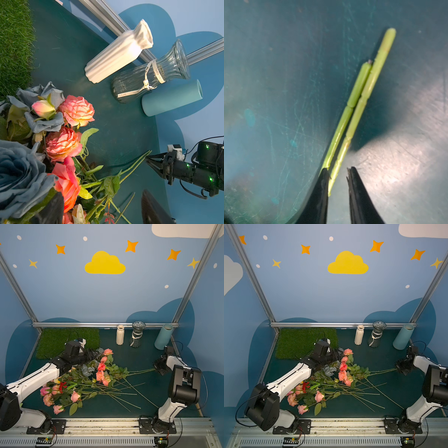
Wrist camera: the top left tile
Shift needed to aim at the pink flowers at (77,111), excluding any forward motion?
1.8 inches to the left / 0.1 inches up
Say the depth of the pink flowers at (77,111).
8.7 inches
